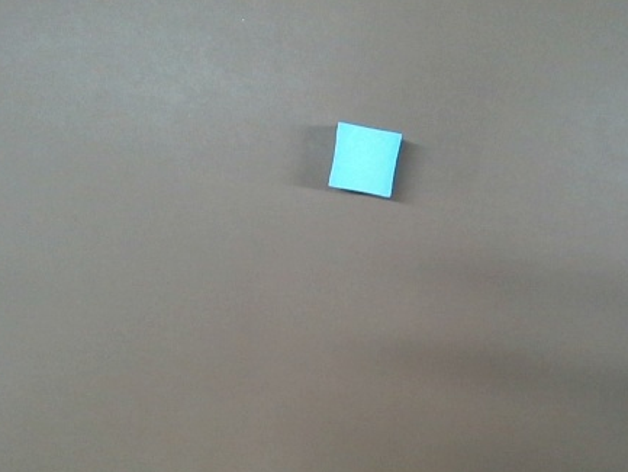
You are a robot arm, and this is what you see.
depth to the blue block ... 525 millimetres
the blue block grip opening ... 58 millimetres
